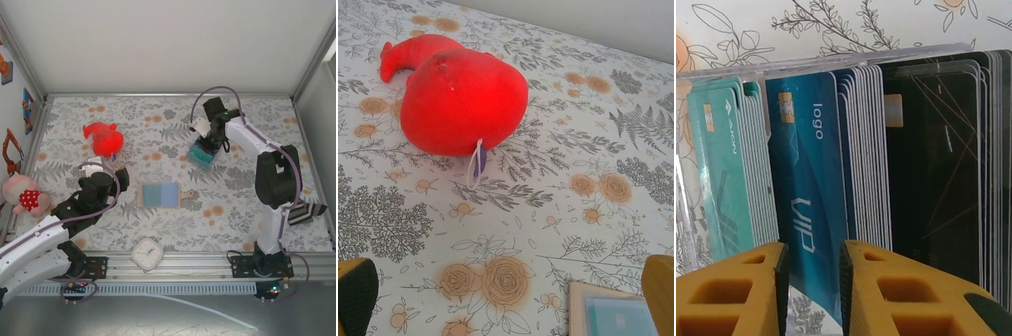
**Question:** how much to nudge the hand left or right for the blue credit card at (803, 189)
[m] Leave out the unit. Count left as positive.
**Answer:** 0.004

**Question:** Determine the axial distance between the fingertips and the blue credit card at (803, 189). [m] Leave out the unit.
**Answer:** 0.028

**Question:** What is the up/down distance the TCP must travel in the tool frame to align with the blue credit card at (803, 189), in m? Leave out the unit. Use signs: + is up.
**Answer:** 0.004

